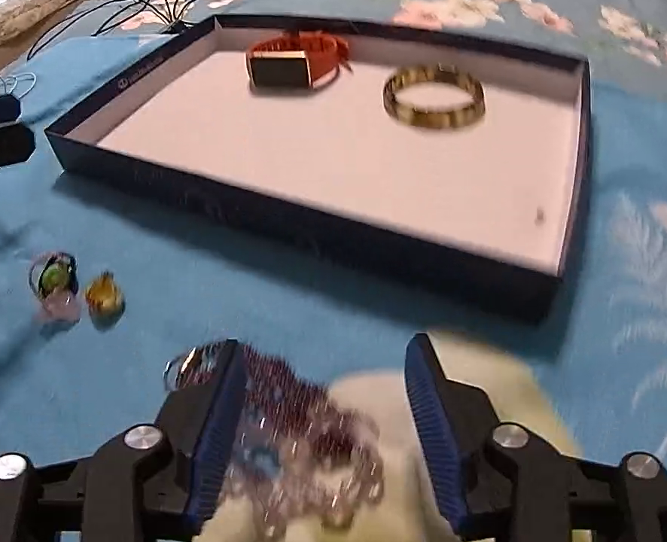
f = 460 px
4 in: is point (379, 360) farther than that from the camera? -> yes
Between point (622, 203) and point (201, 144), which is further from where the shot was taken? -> point (201, 144)
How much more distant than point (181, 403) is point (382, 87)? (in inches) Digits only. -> 7.5
